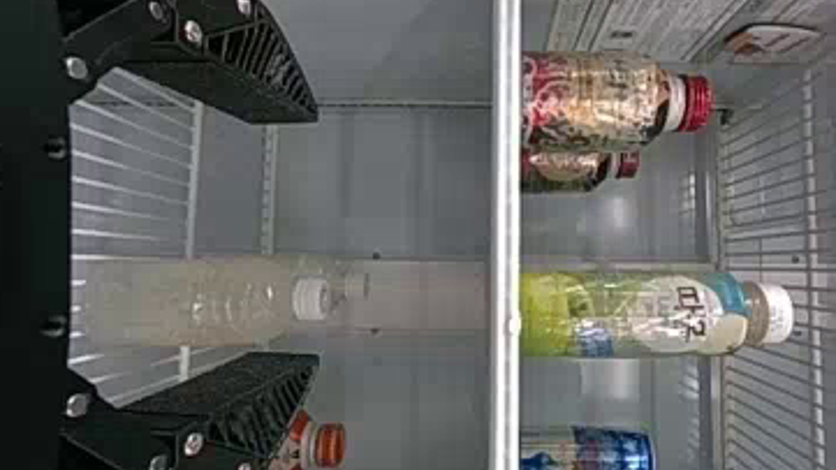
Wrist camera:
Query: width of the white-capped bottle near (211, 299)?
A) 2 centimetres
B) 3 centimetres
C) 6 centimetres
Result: C)
